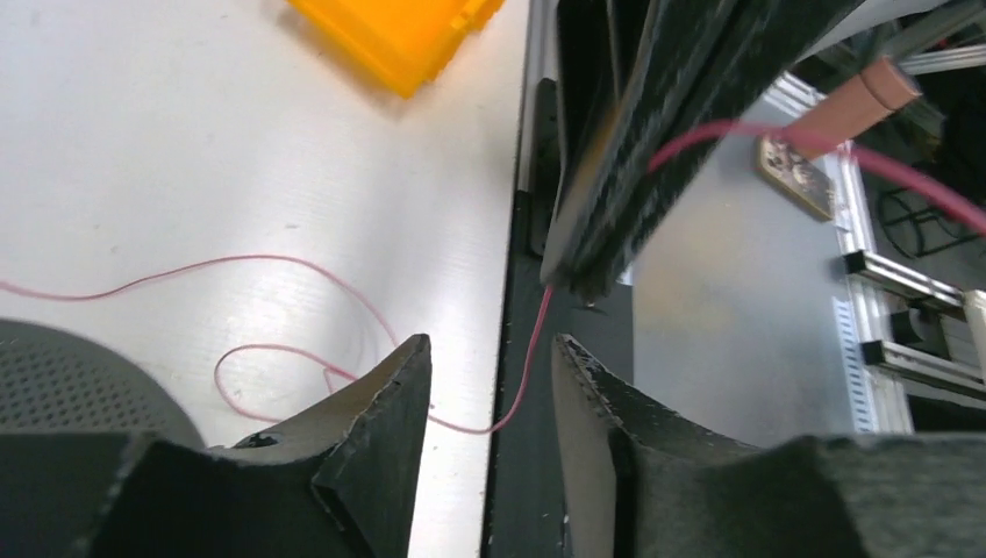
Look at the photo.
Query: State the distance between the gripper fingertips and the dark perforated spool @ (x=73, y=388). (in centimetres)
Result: 20 cm
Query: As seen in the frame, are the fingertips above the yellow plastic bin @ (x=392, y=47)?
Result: No
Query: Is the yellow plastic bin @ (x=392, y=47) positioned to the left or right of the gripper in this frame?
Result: Left
